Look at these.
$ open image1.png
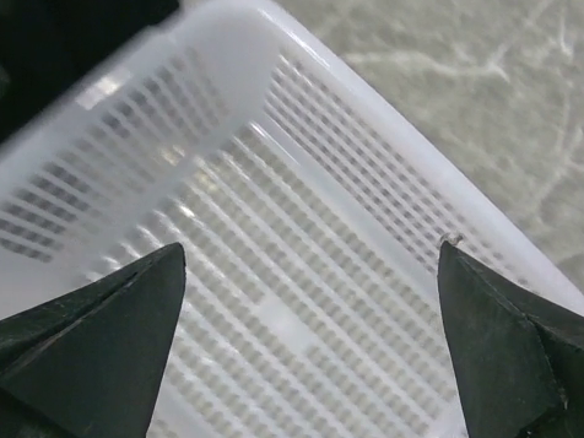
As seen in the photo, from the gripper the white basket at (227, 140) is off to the left.
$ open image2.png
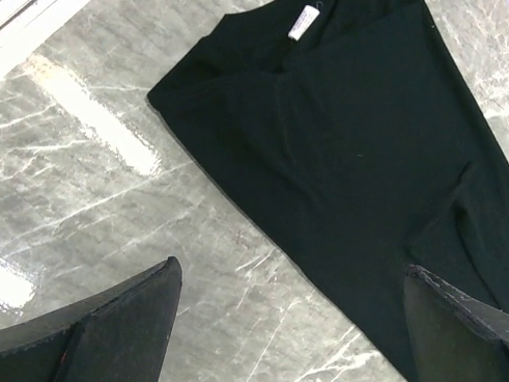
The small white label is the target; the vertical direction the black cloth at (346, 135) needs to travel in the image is up.
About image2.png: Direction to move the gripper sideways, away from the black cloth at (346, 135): left.
